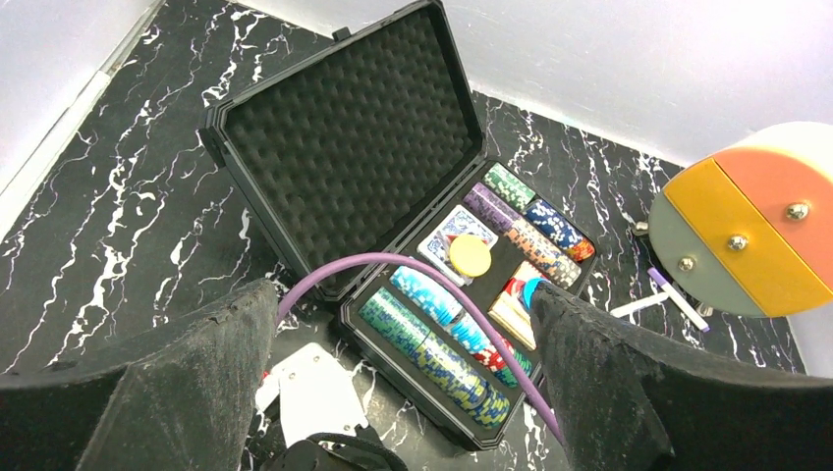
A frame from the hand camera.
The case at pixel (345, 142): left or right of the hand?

Left.

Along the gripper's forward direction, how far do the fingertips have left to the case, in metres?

About 0.284 m.

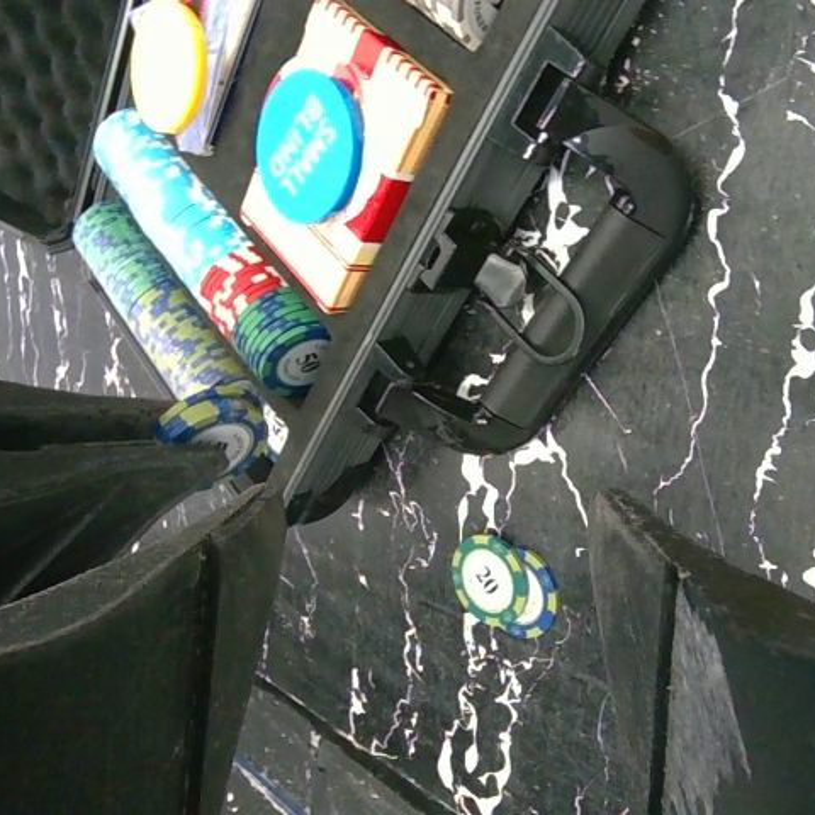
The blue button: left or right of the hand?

Left.

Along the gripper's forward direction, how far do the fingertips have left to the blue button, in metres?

About 0.148 m.

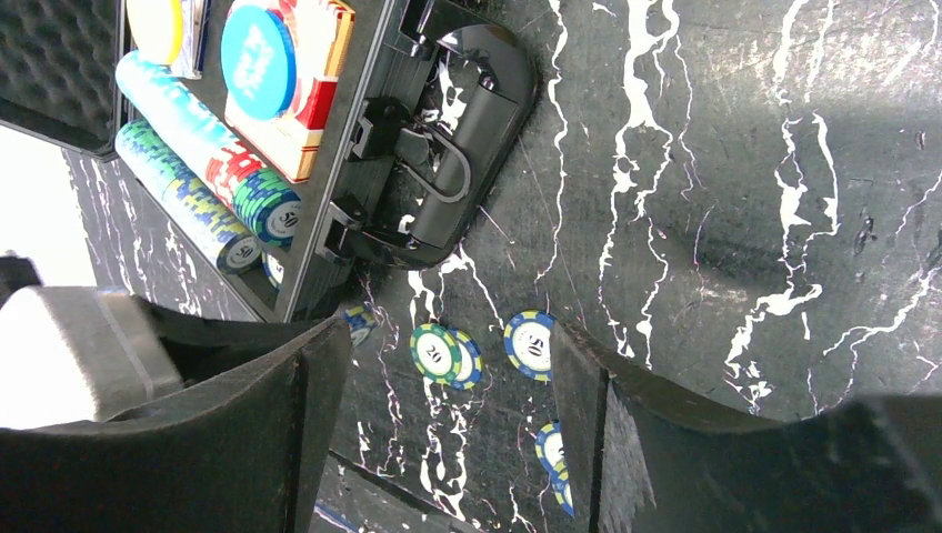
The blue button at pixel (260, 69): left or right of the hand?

Left.

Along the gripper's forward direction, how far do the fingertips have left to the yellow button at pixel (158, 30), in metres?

About 0.187 m.

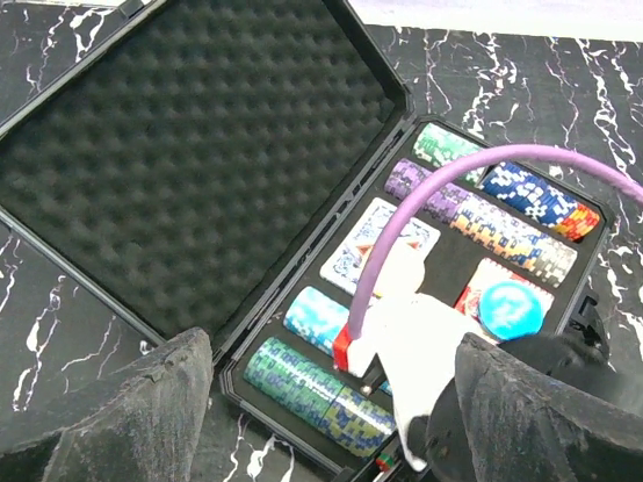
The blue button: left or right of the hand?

Right.

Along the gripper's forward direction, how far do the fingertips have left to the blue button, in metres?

About 0.151 m.

